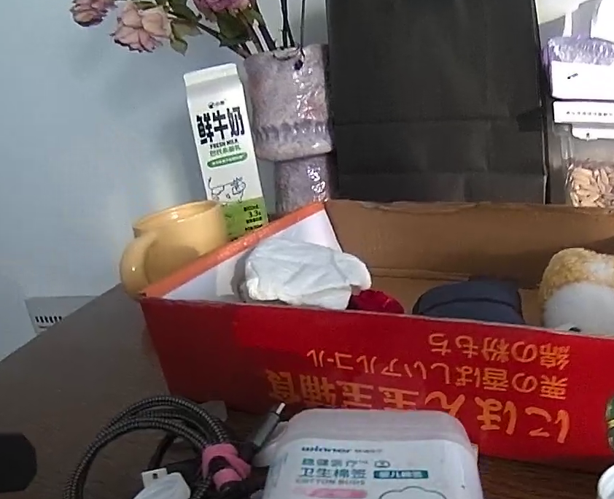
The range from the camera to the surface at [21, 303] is 133.4cm.
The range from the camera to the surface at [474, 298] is 31.8cm.
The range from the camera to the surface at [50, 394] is 38.2cm.
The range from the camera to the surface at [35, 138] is 111.4cm.
